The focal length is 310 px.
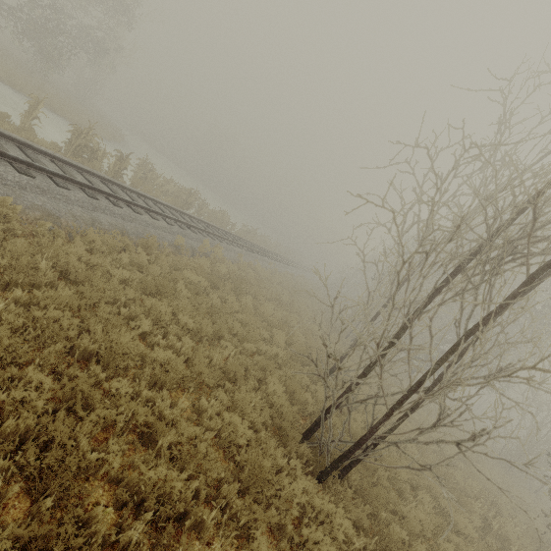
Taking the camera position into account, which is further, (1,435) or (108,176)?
(108,176)

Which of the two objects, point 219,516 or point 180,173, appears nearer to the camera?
point 219,516

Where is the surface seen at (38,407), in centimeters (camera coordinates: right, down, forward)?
(-260, 145, 342)

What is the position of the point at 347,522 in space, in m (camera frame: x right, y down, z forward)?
(1.14, 3.93, 4.92)

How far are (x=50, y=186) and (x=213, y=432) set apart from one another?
7611 millimetres

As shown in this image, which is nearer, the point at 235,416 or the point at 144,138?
the point at 235,416

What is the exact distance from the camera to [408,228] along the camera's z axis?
1194cm

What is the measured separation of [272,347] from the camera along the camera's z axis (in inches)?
414

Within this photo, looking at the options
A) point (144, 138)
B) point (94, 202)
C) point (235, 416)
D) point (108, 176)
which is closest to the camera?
point (235, 416)

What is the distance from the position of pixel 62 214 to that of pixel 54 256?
200 centimetres

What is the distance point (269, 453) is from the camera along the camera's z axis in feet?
17.6

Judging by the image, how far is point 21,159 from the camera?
785 cm

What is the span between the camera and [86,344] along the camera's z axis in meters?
4.90

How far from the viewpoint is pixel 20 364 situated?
164 inches

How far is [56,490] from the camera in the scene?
121 inches

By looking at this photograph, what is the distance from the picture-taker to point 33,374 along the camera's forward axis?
3815mm

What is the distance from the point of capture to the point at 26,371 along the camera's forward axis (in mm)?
3866

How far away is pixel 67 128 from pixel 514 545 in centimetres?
2919

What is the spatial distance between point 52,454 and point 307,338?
1129 cm

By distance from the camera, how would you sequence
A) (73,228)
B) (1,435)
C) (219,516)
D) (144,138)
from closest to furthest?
(1,435)
(219,516)
(73,228)
(144,138)

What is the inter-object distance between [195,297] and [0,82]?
20.2 metres
